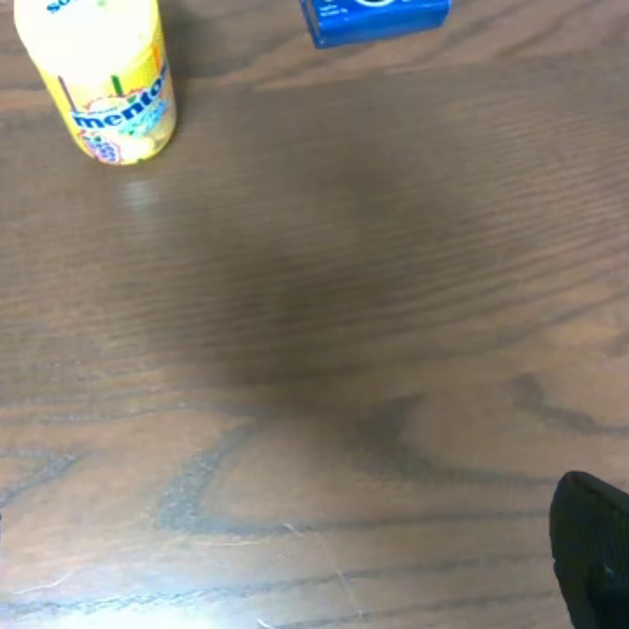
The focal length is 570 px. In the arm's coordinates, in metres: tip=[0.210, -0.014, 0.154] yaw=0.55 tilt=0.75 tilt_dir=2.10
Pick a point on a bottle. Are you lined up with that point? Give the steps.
Bottle: at (93, 44)
Going straight down, the gripper lands at: (258, 508)
Gap right in the picture ≈ -0.067 m
Gap up in the picture ≈ 0.170 m
Picture right, in the arm's axes = (cos(yaw), sin(yaw)) = (cos(0.55), sin(0.55)) = (0.853, 0.523)
Picture up, in the arm's axes = (-sin(yaw), cos(yaw)) = (-0.523, 0.853)
Move = gap right × picture right + gap up × picture up = -0.067 × (0.853, 0.523) + 0.170 × (-0.523, 0.853) = (-0.146, 0.110) m
New position = tip + move = (0.210, -0.014) + (-0.146, 0.110) = (0.064, 0.096) m
Distance to move = √((-0.146)² + 0.110²) = 0.183 m
Lined up (within 0.02 m)? 0.183 ≥ 0.02, so no
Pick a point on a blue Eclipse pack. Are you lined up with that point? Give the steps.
Blue Eclipse pack: at (346, 28)
Going straight down, the gripper lands at: (258, 508)
Gap right in the picture ≈ 0.045 m
Gap up in the picture ≈ 0.249 m
Picture right, in the arm's axes = (cos(yaw), sin(yaw)) = (cos(0.55), sin(0.55)) = (0.853, 0.523)
Picture up, in the arm's axes = (-sin(yaw), cos(yaw)) = (-0.523, 0.853)
Move = gap right × picture right + gap up × picture up = 0.045 × (0.853, 0.523) + 0.249 × (-0.523, 0.853) = (-0.092, 0.236) m
New position = tip + move = (0.210, -0.014) + (-0.092, 0.236) = (0.118, 0.222) m
Distance to move = √((-0.092)² + 0.236²) = 0.253 m
Lined up (within 0.02 m)? 0.253 ≥ 0.02, so no
